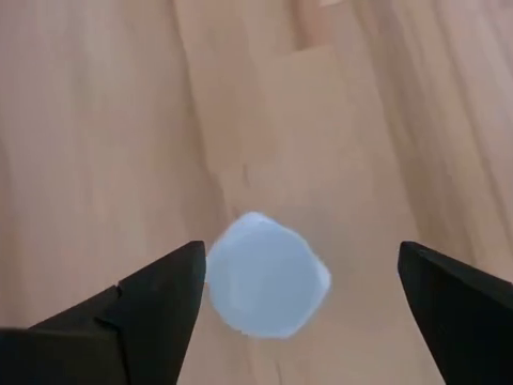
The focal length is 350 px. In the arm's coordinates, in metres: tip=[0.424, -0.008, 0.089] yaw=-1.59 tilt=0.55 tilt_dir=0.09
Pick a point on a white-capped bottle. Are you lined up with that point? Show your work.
White-capped bottle: pixel (266, 274)
Going straight down, the gripper lands at: (305, 255)
Offset right in the picture: about -0.015 m
Offset up in the picture: about -0.007 m
Picture right, in the arm's axes = (cos(yaw), sin(yaw)) = (cos(-1.59), sin(-1.59)) = (-0.019, -1.000)
Picture up, in the arm's axes = (-sin(yaw), cos(yaw)) = (1.000, -0.019)
Move = offset right * picture right + offset up * picture up = -0.015 * (-0.019, -1.000) + (-0.007) * (1.000, -0.019) = (-0.007, 0.015) m
Goal = tip + move = (0.424, -0.008) + (-0.007, 0.015) = (0.417, 0.007) m
Length of the move = sqrt((-0.007)^2 + 0.015^2) = 0.017 m
Lined up (within 0.02 m)? 0.017 < 0.02, so yes
